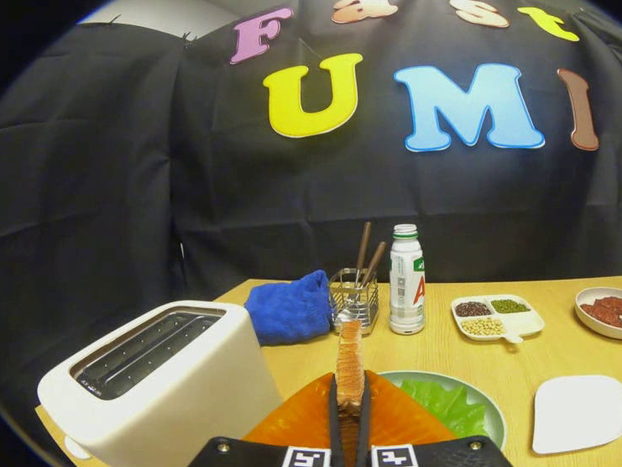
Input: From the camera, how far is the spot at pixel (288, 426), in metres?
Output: 0.078m.
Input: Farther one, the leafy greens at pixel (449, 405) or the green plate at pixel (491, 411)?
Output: The leafy greens.
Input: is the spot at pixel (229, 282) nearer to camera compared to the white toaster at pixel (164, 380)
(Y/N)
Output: N.
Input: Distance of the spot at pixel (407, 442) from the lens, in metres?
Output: 0.061m.
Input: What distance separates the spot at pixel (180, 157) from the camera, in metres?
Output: 0.894m.
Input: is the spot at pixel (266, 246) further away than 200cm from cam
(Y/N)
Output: N.
